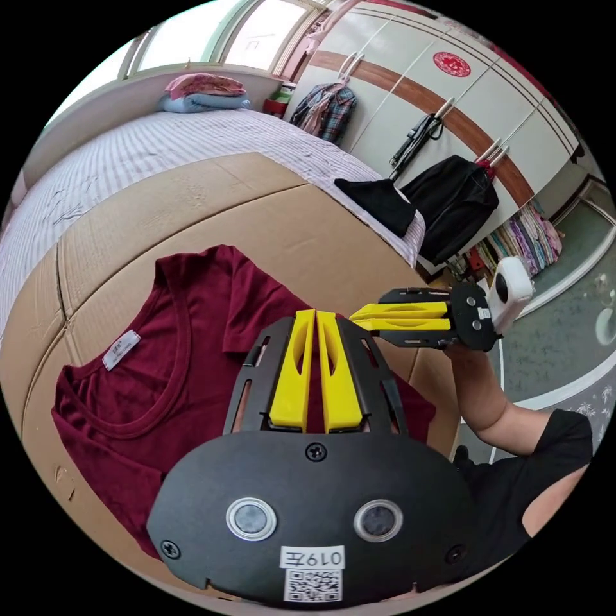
which one is more distant the point at (238, 220) or the point at (170, 411)
A. the point at (238, 220) B. the point at (170, 411)
A

I'd like to know which is nearer the camera: the point at (212, 179) or the point at (188, 251).
A. the point at (188, 251) B. the point at (212, 179)
A

Camera-to-point at (157, 390) range?
A. 1703 millimetres B. 513 millimetres C. 934 millimetres D. 281 millimetres
D

how far away is the point at (212, 351) from the camera in this shot
A. 792 millimetres B. 171 millimetres C. 80 millimetres D. 368 millimetres
D

